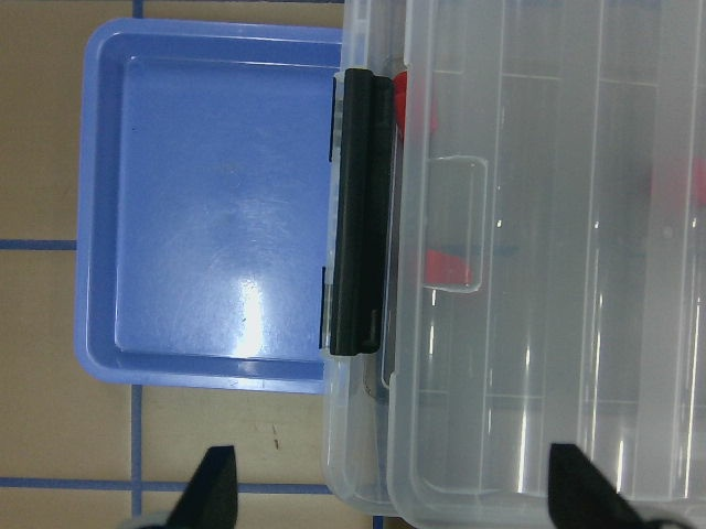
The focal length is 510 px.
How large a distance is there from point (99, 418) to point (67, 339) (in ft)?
0.270

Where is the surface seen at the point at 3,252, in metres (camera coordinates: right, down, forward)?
(-0.342, -0.011, 0.491)

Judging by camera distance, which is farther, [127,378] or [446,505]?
[127,378]

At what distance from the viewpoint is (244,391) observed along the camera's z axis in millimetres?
494

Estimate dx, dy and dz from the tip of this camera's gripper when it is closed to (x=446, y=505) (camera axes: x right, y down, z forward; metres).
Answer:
(0.044, 0.095, 0.163)

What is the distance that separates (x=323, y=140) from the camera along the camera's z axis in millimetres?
487

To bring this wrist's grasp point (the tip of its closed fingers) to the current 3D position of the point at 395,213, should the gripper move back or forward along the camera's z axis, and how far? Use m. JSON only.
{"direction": "forward", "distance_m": 0.169}

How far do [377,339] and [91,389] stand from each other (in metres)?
0.329

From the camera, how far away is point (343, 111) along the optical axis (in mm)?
316

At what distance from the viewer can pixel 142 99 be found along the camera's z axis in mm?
486

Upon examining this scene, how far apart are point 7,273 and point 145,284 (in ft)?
0.445

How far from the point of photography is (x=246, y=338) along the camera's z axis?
0.492 meters

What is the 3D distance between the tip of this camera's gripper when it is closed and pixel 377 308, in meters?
0.168

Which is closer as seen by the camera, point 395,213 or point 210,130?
point 395,213

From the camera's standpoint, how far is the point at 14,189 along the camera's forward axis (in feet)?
1.609

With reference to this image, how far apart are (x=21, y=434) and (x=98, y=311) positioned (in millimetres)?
154

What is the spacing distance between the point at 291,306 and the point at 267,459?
0.151 meters

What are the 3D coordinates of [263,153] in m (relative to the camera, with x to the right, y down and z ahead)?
(-0.090, -0.106, 0.487)

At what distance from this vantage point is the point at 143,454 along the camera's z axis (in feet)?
1.633

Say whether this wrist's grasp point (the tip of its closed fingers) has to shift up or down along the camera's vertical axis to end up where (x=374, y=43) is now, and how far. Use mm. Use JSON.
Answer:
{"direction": "up", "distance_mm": 198}

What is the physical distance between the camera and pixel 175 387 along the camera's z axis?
0.493 meters

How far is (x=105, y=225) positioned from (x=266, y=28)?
0.235 metres

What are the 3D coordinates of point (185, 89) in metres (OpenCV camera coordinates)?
(-0.163, -0.166, 0.485)

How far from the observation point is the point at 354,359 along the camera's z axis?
1.055ft

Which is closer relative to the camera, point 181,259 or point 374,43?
point 374,43
